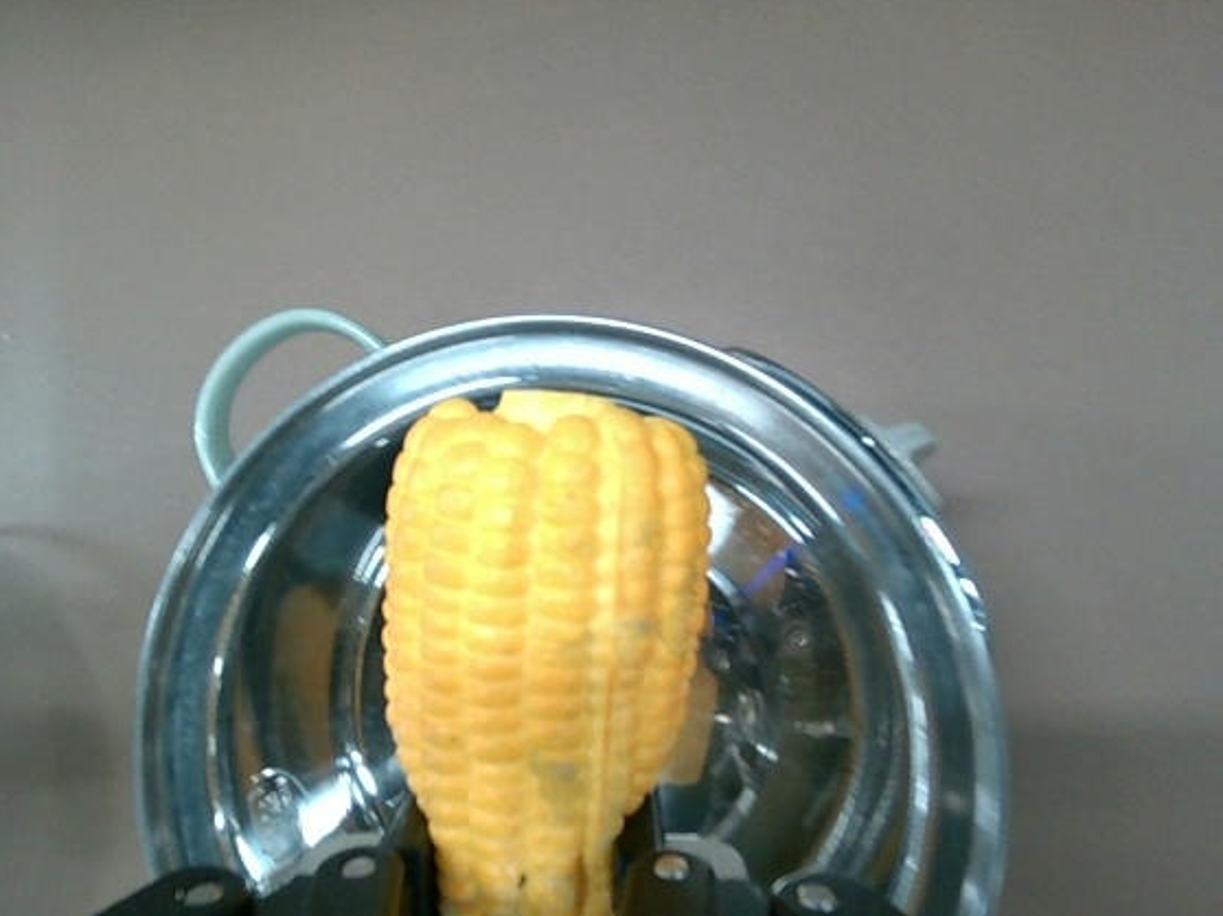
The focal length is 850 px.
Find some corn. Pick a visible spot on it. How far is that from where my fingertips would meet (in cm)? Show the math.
Where the fingertips would meet: pixel (541, 805), depth ~ 16.4 cm
Corn: pixel (551, 513), depth ~ 11.4 cm
Forward = object depth - fingertip depth = 11.4 - 16.4 = -5.0 cm
Right of the fingertips ~ 0.5 cm
Down from the fingertips ~ -5.7 cm
Distance = sqrt(forward**2 + right**2 + down**2) = sqrt((-5.0)**2 + 0.5**2 + (-5.7)**2) = 7.6 cm
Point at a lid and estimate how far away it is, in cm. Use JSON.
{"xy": [847, 711], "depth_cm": 23.5}
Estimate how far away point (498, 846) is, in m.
0.119
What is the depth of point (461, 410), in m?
0.125
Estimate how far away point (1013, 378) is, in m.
0.334
